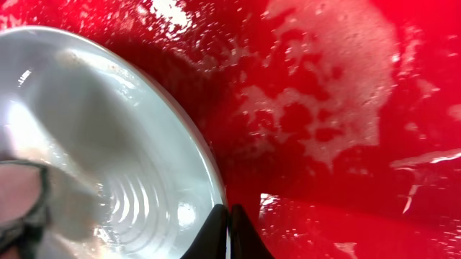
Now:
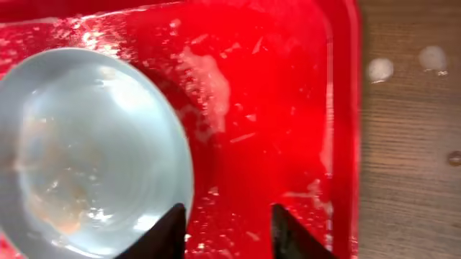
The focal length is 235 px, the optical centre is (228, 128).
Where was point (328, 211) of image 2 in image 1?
out of view
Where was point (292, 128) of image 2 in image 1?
out of view
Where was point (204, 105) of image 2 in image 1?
[328, 89]
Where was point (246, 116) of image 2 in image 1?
[446, 110]
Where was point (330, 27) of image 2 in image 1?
out of view
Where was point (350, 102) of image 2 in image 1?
out of view
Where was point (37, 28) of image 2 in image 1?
out of view
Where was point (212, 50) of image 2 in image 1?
out of view
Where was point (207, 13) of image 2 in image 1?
out of view
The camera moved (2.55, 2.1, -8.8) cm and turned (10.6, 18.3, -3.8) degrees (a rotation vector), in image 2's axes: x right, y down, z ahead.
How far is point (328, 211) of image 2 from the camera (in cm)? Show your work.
In image 1: out of view, so can't triangulate
Depth ≈ 16.8 cm
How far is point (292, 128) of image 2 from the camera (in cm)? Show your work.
In image 1: out of view, so can't triangulate
Depth ≈ 16.7 cm
